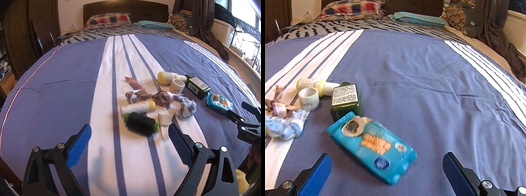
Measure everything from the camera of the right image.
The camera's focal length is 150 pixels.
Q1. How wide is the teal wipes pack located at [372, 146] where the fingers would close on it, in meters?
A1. 0.043

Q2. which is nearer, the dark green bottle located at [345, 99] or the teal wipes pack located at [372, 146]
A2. teal wipes pack

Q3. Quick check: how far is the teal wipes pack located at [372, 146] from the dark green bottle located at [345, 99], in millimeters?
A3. 84

